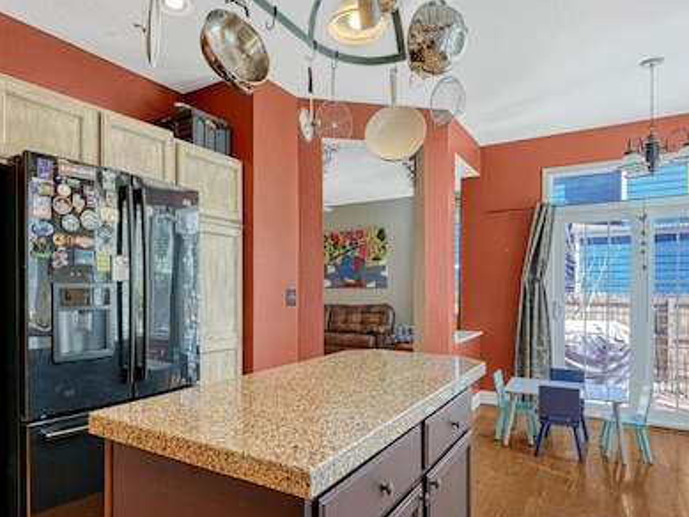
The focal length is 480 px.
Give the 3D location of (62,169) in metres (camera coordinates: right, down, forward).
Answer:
(-1.16, -0.36, 1.90)

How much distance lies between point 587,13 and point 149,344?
2864mm

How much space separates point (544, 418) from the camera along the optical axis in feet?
11.1

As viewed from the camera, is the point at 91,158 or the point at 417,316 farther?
the point at 417,316

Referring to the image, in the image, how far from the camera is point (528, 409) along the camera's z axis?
12.5 ft

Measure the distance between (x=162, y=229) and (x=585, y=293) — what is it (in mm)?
3998

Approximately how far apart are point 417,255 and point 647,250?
2.12 meters

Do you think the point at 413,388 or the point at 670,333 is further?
the point at 670,333

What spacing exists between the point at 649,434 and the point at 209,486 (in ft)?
14.6

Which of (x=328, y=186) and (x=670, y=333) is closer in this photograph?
(x=670, y=333)

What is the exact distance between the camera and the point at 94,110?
244cm

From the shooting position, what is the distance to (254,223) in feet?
10.7

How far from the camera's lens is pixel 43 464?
1774 millimetres

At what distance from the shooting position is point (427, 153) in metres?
4.17

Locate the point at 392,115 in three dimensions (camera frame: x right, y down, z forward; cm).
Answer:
(20, -61, 212)

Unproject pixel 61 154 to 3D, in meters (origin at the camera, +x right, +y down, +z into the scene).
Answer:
(-1.40, -0.50, 2.28)

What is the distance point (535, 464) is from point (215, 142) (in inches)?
123

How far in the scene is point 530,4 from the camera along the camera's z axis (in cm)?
264

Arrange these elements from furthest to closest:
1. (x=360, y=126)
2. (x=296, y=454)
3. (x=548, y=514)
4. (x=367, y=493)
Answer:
(x=360, y=126), (x=548, y=514), (x=367, y=493), (x=296, y=454)

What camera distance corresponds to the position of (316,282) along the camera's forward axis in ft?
12.6

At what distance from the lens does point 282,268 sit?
11.5ft

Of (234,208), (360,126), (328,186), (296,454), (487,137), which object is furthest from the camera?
(328,186)

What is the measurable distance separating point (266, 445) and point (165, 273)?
1575mm
